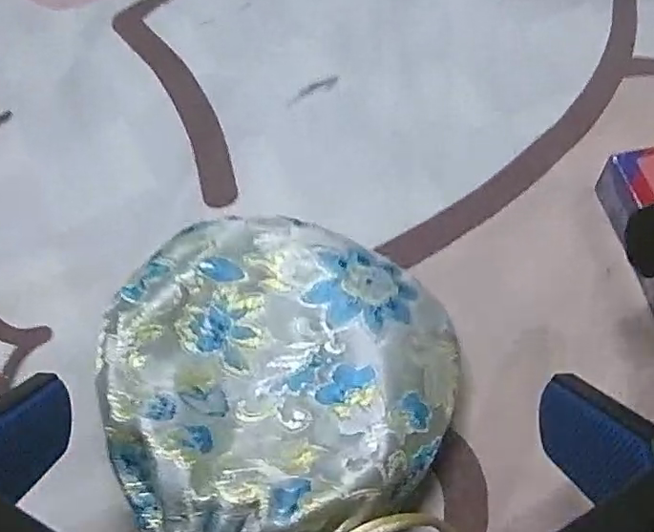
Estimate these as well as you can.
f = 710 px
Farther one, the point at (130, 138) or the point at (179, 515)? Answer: point at (130, 138)
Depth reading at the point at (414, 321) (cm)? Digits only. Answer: 16.5
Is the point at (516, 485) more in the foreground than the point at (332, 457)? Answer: No
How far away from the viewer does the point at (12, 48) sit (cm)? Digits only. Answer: 25.6
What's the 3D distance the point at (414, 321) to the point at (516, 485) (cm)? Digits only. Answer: 4.9
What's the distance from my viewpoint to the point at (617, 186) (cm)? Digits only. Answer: 20.3
